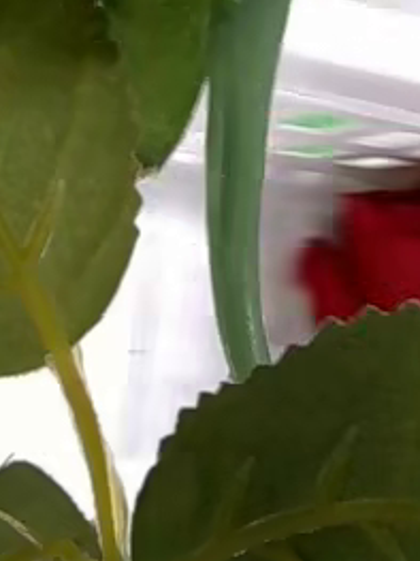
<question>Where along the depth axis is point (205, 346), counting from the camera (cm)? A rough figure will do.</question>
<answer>30 cm, roughly.</answer>
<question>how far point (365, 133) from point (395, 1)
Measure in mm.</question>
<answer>Best guess: 106 mm.</answer>
